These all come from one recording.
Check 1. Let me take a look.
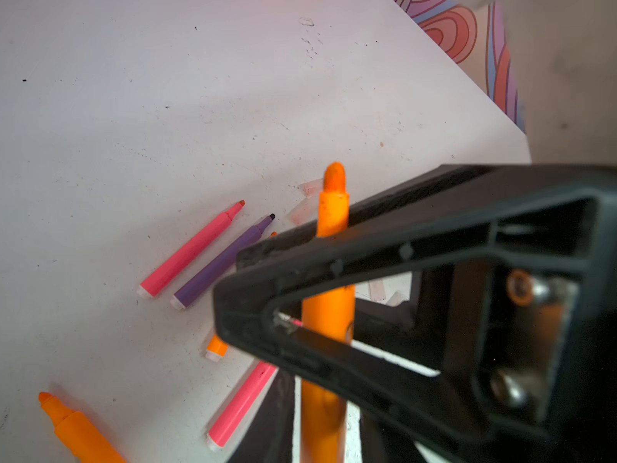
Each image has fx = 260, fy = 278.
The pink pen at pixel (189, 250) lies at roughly 25 centimetres from the camera.
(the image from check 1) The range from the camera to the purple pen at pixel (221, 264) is 25 centimetres.
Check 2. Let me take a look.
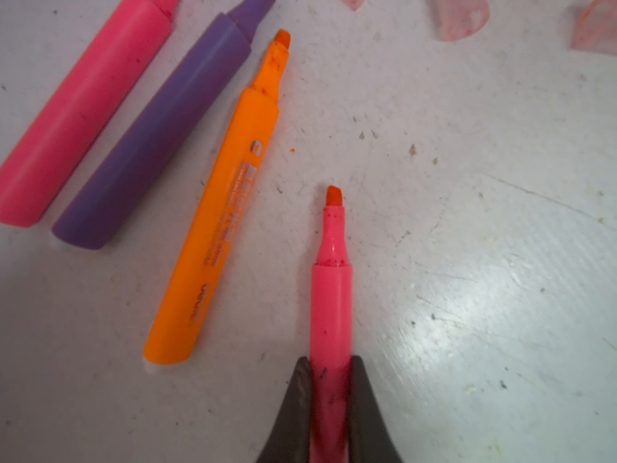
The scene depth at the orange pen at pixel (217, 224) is 9 centimetres.
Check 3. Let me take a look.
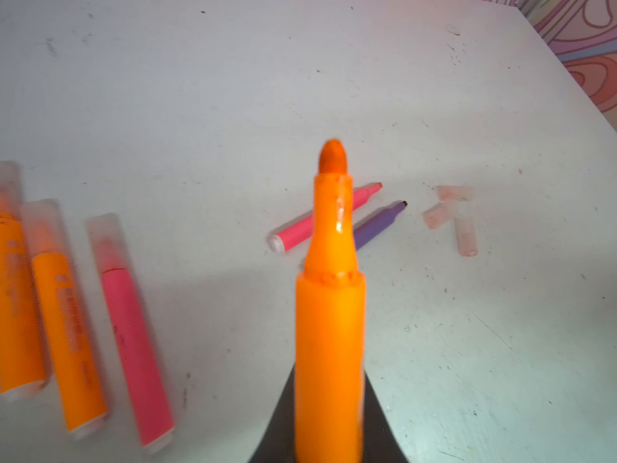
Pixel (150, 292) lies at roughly 18 centimetres from the camera.
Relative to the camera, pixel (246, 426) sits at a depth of 16 centimetres.
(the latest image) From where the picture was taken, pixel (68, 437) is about 15 centimetres away.
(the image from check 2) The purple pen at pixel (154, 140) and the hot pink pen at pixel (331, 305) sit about 8 centimetres from each other.
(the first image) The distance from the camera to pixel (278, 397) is 7 centimetres.
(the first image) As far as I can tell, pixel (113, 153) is 29 centimetres from the camera.
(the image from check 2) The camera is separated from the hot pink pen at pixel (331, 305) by 9 centimetres.
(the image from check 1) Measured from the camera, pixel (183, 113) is 33 centimetres away.
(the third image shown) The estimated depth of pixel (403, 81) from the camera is 34 centimetres.
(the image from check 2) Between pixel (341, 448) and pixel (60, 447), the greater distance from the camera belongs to pixel (60, 447).
